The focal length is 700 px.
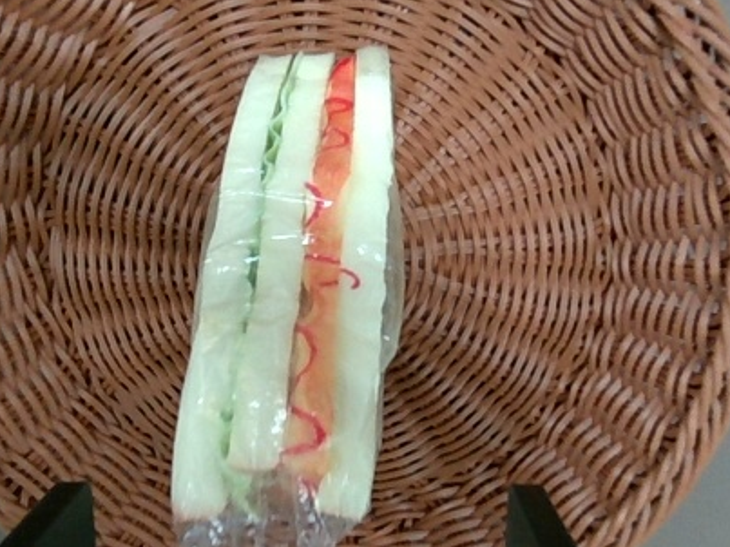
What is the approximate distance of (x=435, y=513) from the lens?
0.281 metres

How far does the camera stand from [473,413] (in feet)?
0.910

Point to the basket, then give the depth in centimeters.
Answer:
(589, 189), 25.7 centimeters

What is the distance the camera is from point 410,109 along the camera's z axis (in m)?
0.251

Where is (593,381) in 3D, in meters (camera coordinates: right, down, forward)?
(0.087, 0.041, 0.267)

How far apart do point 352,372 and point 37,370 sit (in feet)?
0.505

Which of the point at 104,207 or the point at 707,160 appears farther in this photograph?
the point at 104,207

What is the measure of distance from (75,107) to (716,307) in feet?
0.770

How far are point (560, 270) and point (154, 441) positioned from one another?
17.5cm

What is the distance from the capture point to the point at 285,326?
0.178m

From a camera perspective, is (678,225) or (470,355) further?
(470,355)

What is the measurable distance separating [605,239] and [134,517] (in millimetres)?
208

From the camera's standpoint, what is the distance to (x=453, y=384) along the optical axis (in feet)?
0.901

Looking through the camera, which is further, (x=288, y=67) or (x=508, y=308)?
(x=508, y=308)

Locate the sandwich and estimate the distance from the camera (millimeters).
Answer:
(290, 352), 175 millimeters

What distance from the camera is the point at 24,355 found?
0.266 metres

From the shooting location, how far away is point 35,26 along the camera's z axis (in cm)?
23.1

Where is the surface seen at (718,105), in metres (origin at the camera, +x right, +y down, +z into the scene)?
(0.104, -0.049, 0.206)

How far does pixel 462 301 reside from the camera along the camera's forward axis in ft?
0.864
